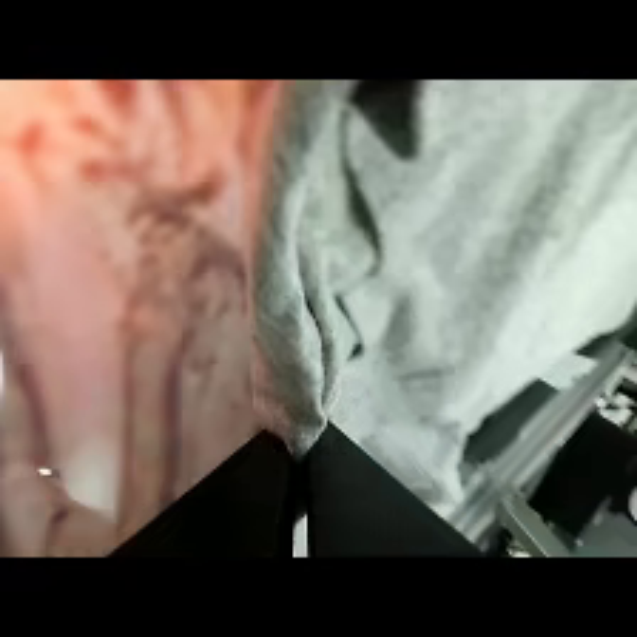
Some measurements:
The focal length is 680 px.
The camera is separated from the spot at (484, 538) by 65.8 centimetres.
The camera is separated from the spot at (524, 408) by 59.5 centimetres.
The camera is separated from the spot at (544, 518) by 80.6 centimetres.
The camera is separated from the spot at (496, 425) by 56.8 centimetres.
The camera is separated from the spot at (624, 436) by 75.0 centimetres.
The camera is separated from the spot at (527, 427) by 62.5 centimetres.
